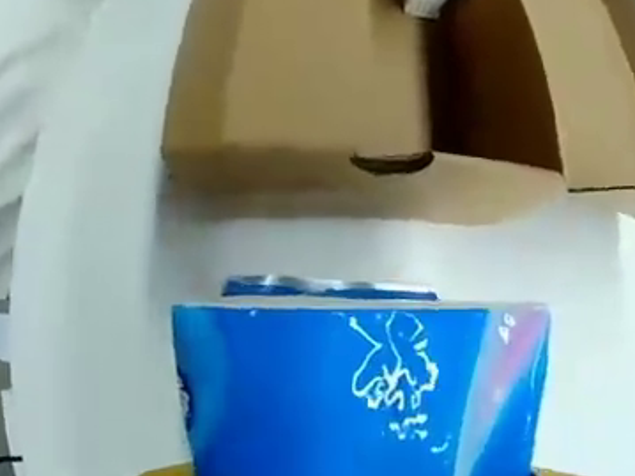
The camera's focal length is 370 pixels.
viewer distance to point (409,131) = 8.6 in
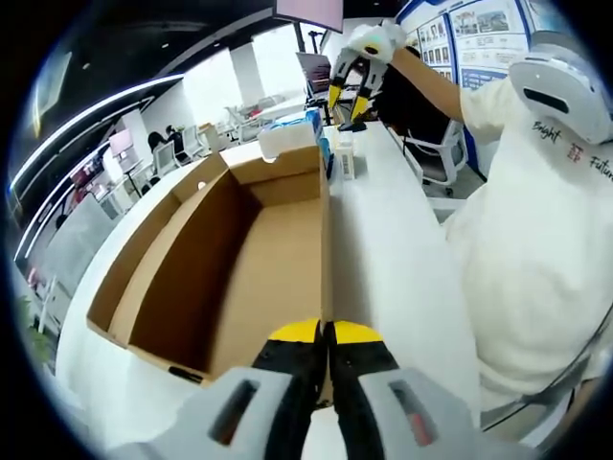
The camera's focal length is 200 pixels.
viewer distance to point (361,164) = 16.1 in
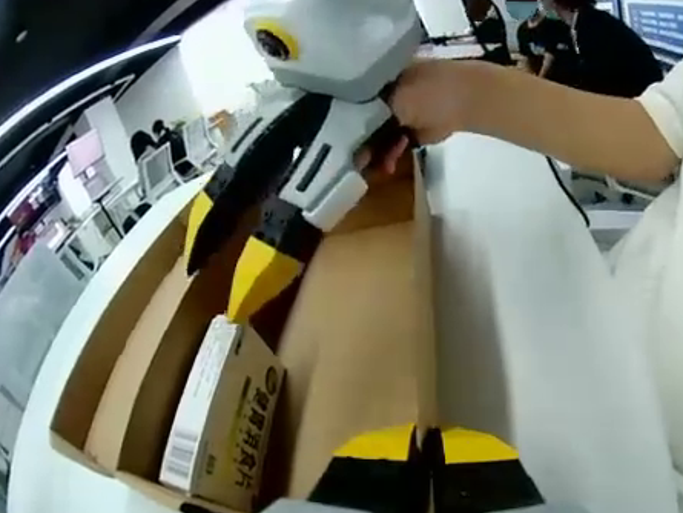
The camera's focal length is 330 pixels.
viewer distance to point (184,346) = 7.3 in
